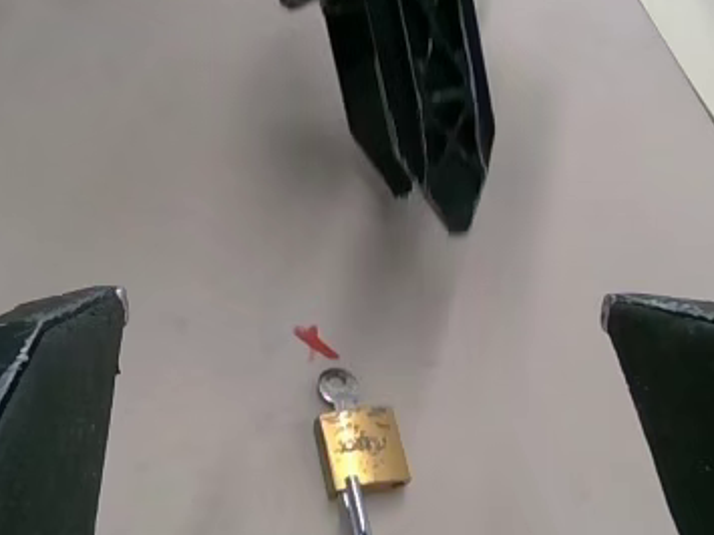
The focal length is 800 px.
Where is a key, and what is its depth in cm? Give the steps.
Position in the image: (357, 435)
Opposite edges: (323, 474), (404, 457)
Size in the image = √((404 - 323)² + (474 - 457)²) = 83 px
Real size ≈ 2.4 cm
Distance from the camera = focal length × real size / size in the image = 800 × 2.4 / 83 = 23.1 cm
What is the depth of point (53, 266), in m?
0.235
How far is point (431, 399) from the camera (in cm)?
24.1
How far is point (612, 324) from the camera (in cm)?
10.3
